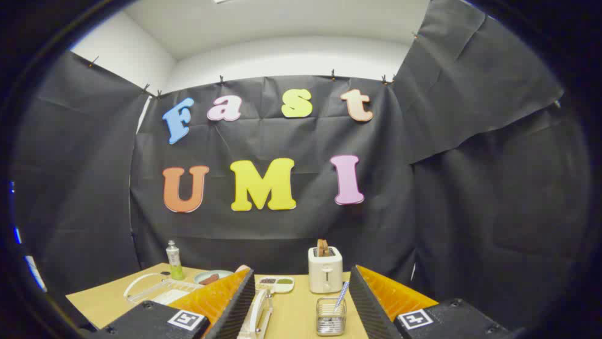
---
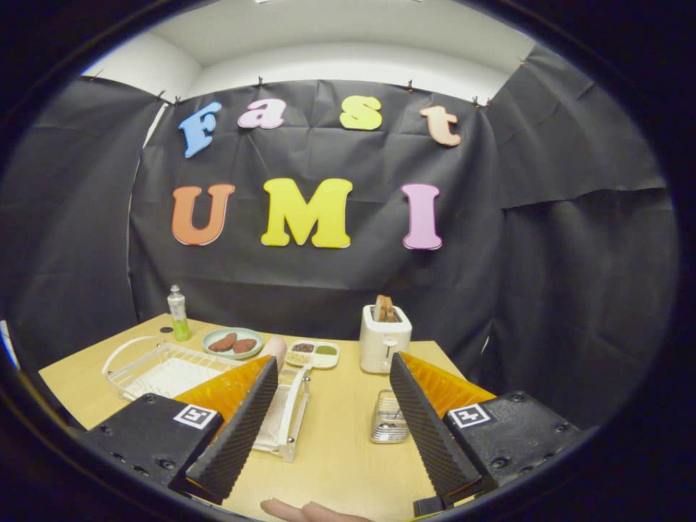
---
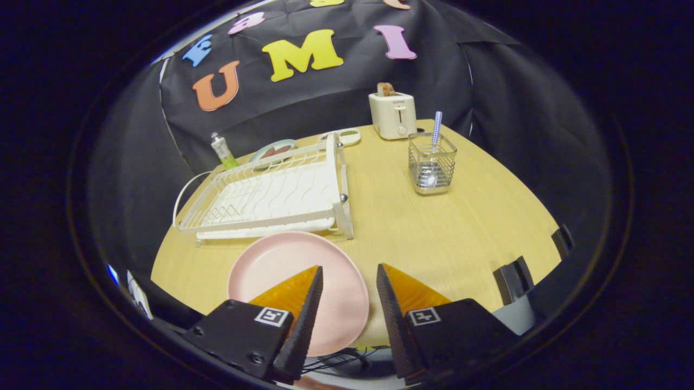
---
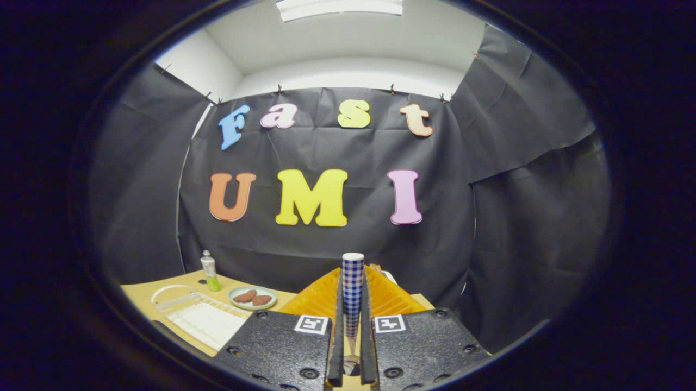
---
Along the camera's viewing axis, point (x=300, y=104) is 94.2 cm out.
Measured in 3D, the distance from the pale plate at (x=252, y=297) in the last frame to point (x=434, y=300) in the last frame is 94.0 cm.
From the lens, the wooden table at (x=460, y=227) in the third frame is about 24.6 cm away.
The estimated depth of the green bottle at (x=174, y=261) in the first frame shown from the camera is 64.3 cm.
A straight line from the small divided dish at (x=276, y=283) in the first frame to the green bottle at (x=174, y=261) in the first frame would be 48.0 cm long.
